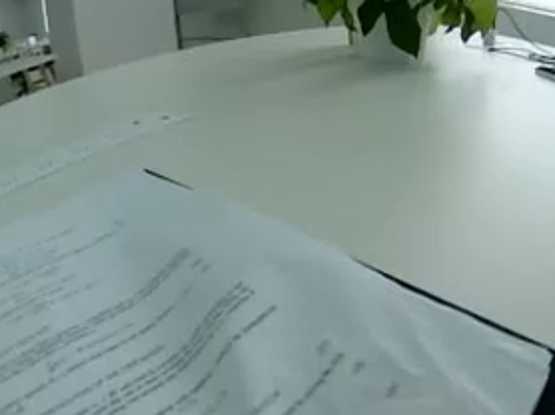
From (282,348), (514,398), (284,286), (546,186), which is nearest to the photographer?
(514,398)

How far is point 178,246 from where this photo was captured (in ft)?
0.701

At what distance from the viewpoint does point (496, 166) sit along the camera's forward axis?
12.13 inches

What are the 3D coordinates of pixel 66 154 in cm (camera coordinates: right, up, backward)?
(-21.7, 5.9, -39.5)

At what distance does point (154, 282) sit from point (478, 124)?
36.2 cm

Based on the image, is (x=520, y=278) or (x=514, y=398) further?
(x=520, y=278)

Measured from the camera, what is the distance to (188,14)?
3324mm

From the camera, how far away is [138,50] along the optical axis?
2633 millimetres

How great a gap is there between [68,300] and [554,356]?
0.222 m

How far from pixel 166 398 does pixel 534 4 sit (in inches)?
94.95

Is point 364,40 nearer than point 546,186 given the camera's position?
No

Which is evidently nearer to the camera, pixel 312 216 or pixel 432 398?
pixel 432 398

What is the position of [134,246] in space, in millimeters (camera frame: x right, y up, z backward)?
(-77, -20, -217)

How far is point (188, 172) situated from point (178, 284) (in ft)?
0.496

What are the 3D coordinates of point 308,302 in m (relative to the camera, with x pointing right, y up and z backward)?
(0.013, -0.038, -0.168)

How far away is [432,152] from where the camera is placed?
0.333 metres

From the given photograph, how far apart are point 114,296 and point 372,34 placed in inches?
24.87

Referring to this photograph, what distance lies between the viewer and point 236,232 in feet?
0.726

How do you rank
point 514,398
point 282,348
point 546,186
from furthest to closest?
1. point 546,186
2. point 282,348
3. point 514,398

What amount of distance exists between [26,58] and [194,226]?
106.45 inches

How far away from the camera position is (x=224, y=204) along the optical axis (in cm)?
25.1

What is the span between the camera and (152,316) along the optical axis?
168 mm

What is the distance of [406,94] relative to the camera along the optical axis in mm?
503
